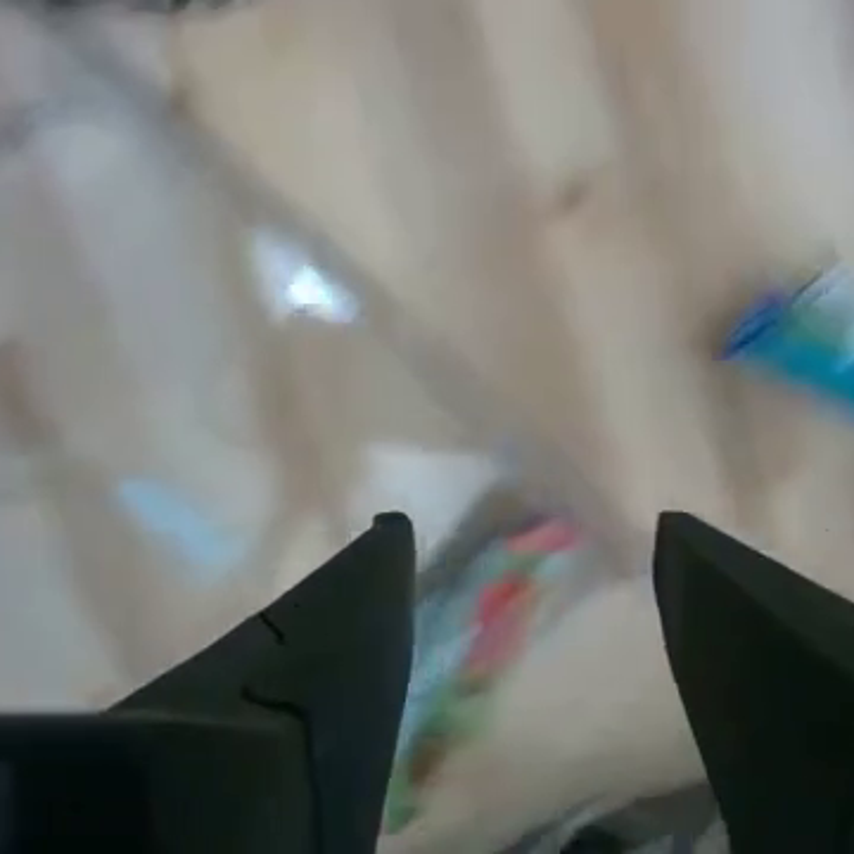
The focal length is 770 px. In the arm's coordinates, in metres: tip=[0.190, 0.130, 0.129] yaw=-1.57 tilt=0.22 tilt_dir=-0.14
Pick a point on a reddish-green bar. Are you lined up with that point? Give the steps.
Reddish-green bar: at (485, 622)
Where the gripper would land: (500, 418)
Gap right in the image ≈ -0.005 m
Gap up in the image ≈ -0.069 m
Image right, in the arm's axes = (cos(yaw), sin(yaw)) = (cos(-1.57), sin(-1.57)) = (0.001, -1.000)
Image up, in the arm's axes = (-sin(yaw), cos(yaw)) = (1.000, 0.001)
Move = gap right × image right + gap up × image up = -0.005 × (0.001, -1.000) + (-0.069) × (1.000, 0.001) = (-0.069, 0.005) m
Goal = tip + move = (0.190, 0.130) + (-0.069, 0.005) = (0.121, 0.135) m
Distance to move = √((-0.069)² + 0.005²) = 0.069 m
Lined up (within 0.02 m)? 0.069 ≥ 0.02, so no
